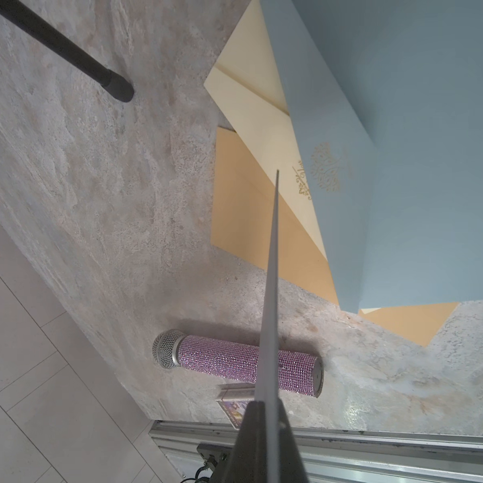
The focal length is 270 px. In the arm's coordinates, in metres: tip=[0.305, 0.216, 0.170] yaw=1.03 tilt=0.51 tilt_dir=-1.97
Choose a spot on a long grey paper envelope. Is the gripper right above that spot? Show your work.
Long grey paper envelope: at (389, 69)
Where the gripper would land: (359, 233)
Error right in the image ≈ -0.001 m
Error up in the image ≈ 0.099 m
Image right, in the arm's axes = (cos(yaw), sin(yaw)) = (cos(1.03), sin(1.03)) = (0.515, 0.857)
Image up, in the arm's axes = (-sin(yaw), cos(yaw)) = (-0.857, 0.515)
Move = error right · image right + error up · image up = -0.001 · (0.515, 0.857) + 0.099 · (-0.857, 0.515) = (-0.085, 0.050) m
Target = tip + move = (0.305, 0.216) + (-0.085, 0.050) = (0.220, 0.266) m
Distance to move = √((-0.085)² + 0.050²) = 0.099 m
Lined up (within 0.02 m)? 0.099 ≥ 0.02, so no
